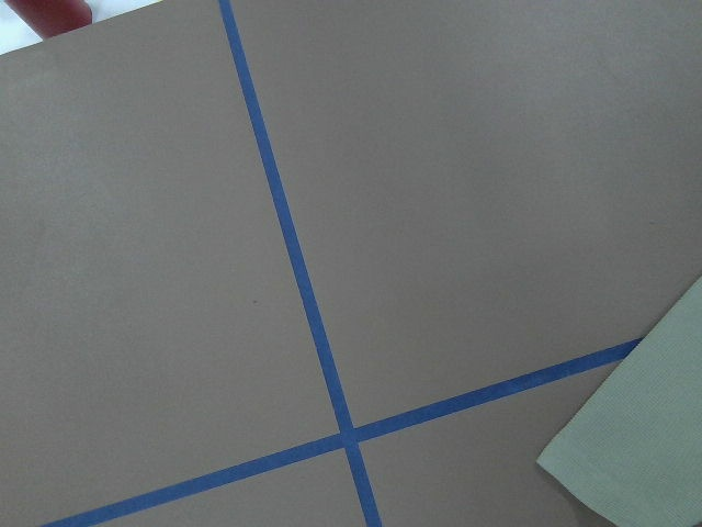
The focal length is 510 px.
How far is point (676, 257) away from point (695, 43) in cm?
17.8

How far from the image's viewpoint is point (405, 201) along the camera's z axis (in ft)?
1.29

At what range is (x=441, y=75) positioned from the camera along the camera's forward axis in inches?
16.26

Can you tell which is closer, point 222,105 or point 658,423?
point 658,423

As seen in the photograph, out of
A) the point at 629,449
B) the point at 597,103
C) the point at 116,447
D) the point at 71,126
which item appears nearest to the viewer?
the point at 629,449

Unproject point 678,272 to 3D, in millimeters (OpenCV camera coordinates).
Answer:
(234, 5, 364)

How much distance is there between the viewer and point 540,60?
0.41 meters

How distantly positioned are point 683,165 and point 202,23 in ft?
1.33

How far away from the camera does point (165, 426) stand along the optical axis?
37.0cm

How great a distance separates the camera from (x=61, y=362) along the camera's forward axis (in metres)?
0.39

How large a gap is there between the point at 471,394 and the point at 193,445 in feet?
0.66

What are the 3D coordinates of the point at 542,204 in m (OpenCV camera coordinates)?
(0.143, -0.046, 0.383)

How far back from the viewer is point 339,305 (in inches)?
14.91

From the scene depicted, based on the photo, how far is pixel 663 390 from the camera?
34.7 cm

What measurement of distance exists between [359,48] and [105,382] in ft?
1.08

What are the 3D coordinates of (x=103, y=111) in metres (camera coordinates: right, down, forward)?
(-0.210, -0.131, 0.431)

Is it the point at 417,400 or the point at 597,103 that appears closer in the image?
the point at 417,400

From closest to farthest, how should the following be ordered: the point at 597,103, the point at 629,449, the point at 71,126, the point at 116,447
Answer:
1. the point at 629,449
2. the point at 116,447
3. the point at 597,103
4. the point at 71,126

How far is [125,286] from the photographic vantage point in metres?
0.40

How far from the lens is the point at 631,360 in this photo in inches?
13.87

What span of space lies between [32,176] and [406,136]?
1.019 ft

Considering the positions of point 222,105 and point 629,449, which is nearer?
point 629,449

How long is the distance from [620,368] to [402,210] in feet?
0.62
